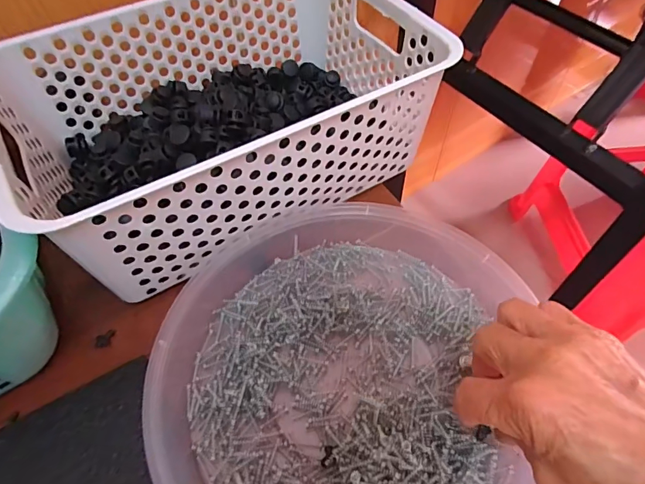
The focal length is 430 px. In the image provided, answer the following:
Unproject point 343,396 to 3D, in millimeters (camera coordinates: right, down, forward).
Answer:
(13, 98, 269)

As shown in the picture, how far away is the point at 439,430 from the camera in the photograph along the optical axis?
246 millimetres

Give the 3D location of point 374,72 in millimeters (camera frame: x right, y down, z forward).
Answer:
(49, -160, 404)

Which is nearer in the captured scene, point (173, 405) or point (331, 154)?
point (173, 405)

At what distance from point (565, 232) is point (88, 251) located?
84.5cm

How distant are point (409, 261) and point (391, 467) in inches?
5.75

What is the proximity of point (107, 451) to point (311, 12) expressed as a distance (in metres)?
0.41

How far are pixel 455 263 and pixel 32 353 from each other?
0.978 ft

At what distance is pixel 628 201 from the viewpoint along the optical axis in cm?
40.5

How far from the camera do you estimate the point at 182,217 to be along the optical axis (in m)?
0.27

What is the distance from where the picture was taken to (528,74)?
49.34 inches

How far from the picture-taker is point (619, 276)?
2.298 feet

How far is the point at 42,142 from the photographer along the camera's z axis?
1.182 feet

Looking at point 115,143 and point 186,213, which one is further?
point 115,143

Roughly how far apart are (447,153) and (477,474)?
0.89 meters

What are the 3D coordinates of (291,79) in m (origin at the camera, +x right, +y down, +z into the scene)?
(-0.032, -0.168, 0.445)

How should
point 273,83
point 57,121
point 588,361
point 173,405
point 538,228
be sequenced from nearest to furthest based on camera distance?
point 588,361 → point 173,405 → point 57,121 → point 273,83 → point 538,228

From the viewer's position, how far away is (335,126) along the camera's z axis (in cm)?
28.0

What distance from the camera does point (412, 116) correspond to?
0.33m

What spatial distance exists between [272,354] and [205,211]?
10.2 centimetres

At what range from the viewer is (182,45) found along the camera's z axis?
0.39 metres

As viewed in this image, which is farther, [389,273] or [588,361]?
[389,273]

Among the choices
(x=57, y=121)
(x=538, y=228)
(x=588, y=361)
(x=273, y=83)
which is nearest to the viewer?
(x=588, y=361)
